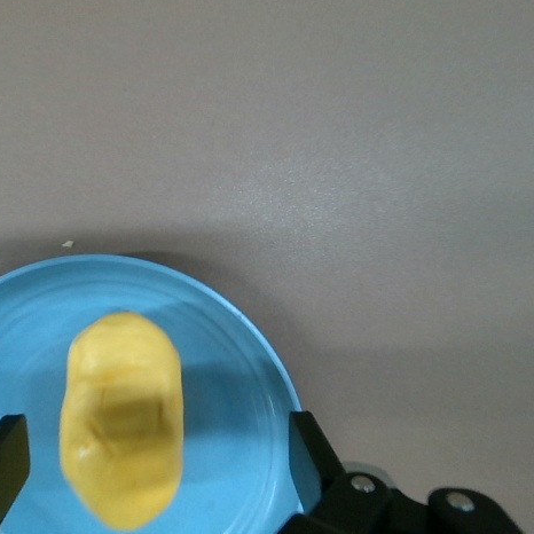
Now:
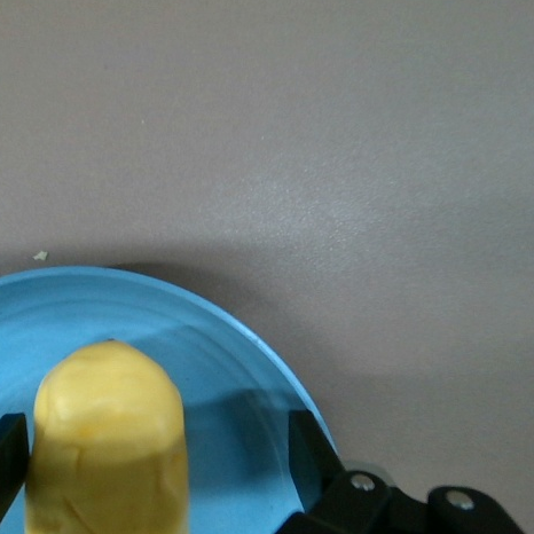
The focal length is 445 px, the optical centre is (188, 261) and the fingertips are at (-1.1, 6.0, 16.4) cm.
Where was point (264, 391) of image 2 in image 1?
[246, 358]
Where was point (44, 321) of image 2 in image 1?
[70, 296]
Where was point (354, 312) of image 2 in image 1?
[320, 296]
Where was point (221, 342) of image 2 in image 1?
[213, 316]
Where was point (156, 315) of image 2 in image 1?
[161, 294]
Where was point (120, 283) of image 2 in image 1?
[132, 268]
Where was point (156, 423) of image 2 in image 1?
[160, 372]
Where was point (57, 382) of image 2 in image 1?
[86, 340]
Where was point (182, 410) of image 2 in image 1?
[180, 366]
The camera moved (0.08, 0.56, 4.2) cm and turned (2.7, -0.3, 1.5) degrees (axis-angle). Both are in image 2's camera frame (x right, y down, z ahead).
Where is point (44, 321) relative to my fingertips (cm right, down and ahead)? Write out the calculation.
Match in image 1: (70, 296)
Lens distortion: small
Without the rotation = (70, 296) rotated by (-2.7, 0.3, -1.5) degrees = (73, 320)
Parallax in x = 73 - 44 = 29 px
Pixels from centre = 73 - 188 = -115 px
Depth = (focal length * move right - pixels from centre * move ahead) / parallax = (445 * 0.08 - (-115) * 4.2) / 29 = (35.6 - (-483)) / 29 = 518.6 / 29 = 17.9 cm
Right of the camera = (x - centre x) * depth / focal length = (44 - 188) * 17.9 / 445 = -5.8 cm
Down from the camera = (y - centre y) * depth / focal length = (321 - 261) * 17.9 / 445 = 2.4 cm
Offset = (right, down, depth) - fingertips = (-5.8, 2.4, 17.9) - (-1.1, 6.0, 16.4) = (-4.7, -3.6, 1.5) cm
Between the fingers? no
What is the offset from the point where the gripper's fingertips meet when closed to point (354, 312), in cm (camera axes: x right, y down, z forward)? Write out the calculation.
Match in image 1: (320, 296)
Lens distortion: small
Without the rotation = (320, 296) rotated by (-2.7, 0.3, -1.5) degrees = (324, 314)
Parallax in x = 324 - 354 = -30 px
Pixels from centre = 324 - 188 = 136 px
Depth = (focal length * move right - pixels from centre * move ahead) / parallax = (445 * 0.08 - 136 * 4.2) / (-30) = (35.6 - 571.2) / (-30) = -535.6 / (-30) = 17.9 cm
Right of the camera = (x - centre x) * depth / focal length = (354 - 188) * 17.9 / 445 = 6.7 cm
Down from the camera = (y - centre y) * depth / focal length = (312 - 261) * 17.9 / 445 = 2.1 cm
Offset = (right, down, depth) - fingertips = (6.7, 2.1, 17.9) - (-1.1, 6.0, 16.4) = (7.8, -3.9, 1.5) cm
Between the fingers? no
